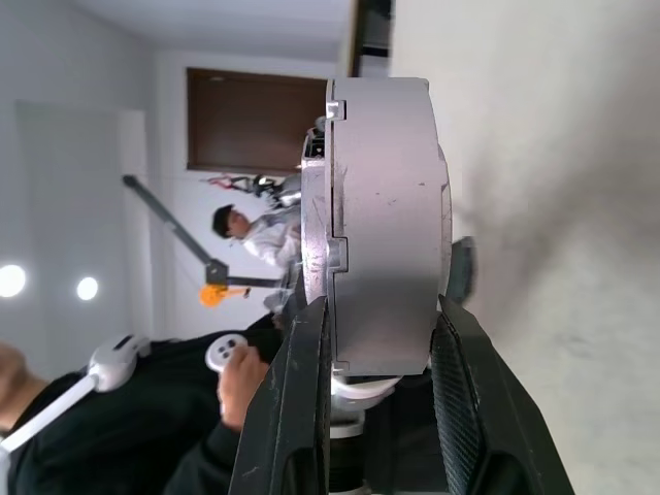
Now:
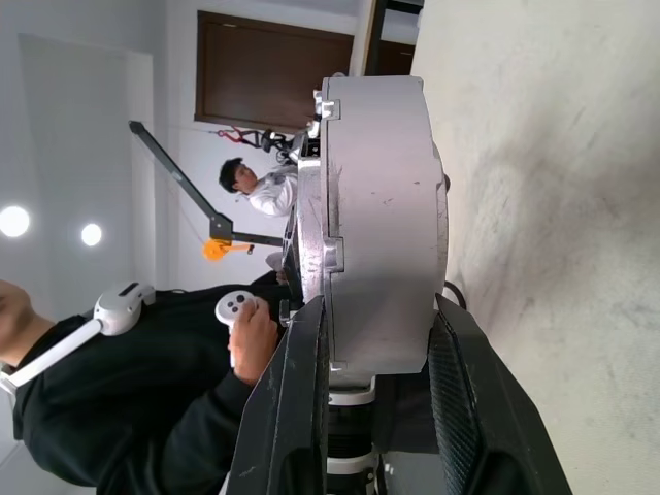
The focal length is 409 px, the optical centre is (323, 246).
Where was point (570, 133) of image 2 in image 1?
[507, 178]
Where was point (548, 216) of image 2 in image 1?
[497, 254]
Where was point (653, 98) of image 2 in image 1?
[562, 149]
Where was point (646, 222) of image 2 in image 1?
[570, 259]
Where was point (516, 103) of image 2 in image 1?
[463, 150]
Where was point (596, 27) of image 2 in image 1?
[516, 86]
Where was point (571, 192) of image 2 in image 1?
[512, 232]
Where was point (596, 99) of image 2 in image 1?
[523, 148]
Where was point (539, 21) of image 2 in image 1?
[474, 78]
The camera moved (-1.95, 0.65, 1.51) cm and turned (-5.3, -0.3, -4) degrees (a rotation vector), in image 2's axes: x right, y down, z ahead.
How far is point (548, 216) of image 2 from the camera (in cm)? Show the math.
Same point in image 1: (497, 254)
Lens distortion: small
With the camera's turn undone = (497, 254) rotated by (5.3, 0.3, 4) degrees = (500, 228)
Disparity in x = 500 - 548 = -48 px
Pixels from centre = 500 - 323 = 177 px
Depth = (focal length × move right - pixels from centre × move ahead) / disparity = (409 × (-1.95) - 177 × 1.51) / (-48) = (-797.55 - 267.27) / (-48) = -1064.82 / (-48) = 22.2 cm
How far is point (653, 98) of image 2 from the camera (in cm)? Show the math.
Same point in image 1: (562, 149)
Lens distortion: small
With the camera's turn undone = (562, 149) rotated by (5.3, 0.3, 4) degrees = (579, 125)
Disparity in x = 579 - 653 = -74 px
Pixels from centre = 579 - 323 = 256 px
Depth = (focal length × move right - pixels from centre × move ahead) / disparity = (409 × (-1.95) - 256 × 1.51) / (-74) = (-797.55 - 386.56) / (-74) = -1184.11 / (-74) = 16.0 cm
